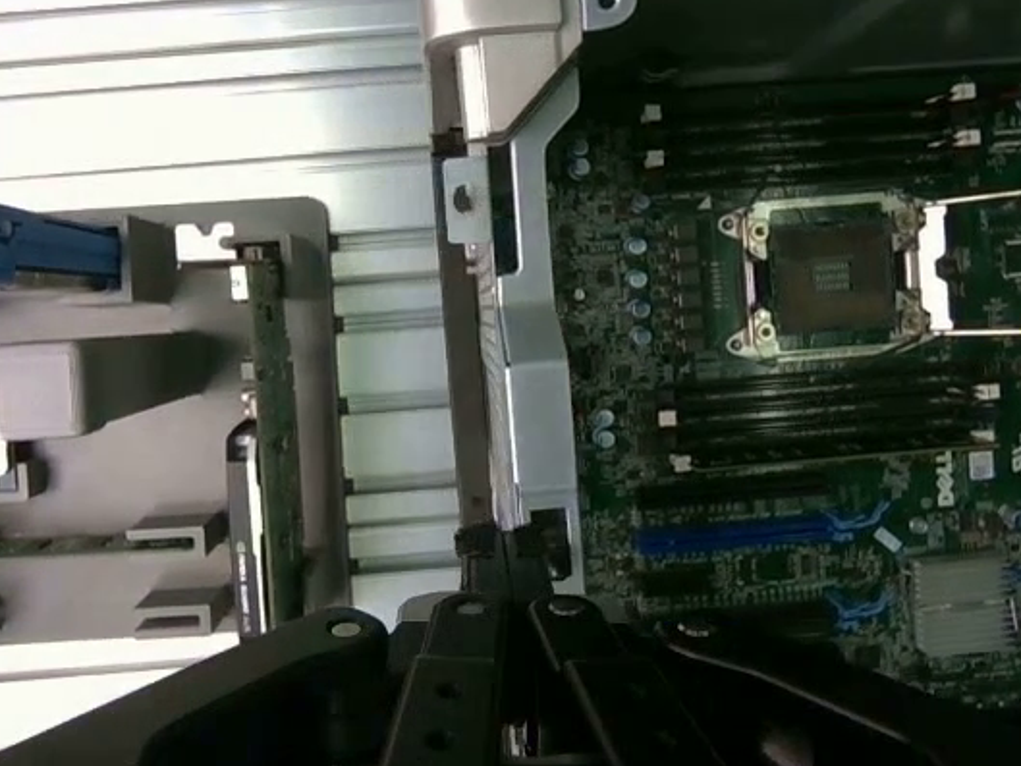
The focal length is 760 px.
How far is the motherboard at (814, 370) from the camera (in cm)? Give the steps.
Actual span ≈ 26.0 cm
Edges: (814, 83), (814, 637)
Span in the image = 637 − 83 = 554 px
Depth = focal length × actual span / span in the image = 760 × 26.0 / 554 = 35.7 cm
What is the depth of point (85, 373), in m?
0.227
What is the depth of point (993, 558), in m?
0.349
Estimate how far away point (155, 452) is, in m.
0.364
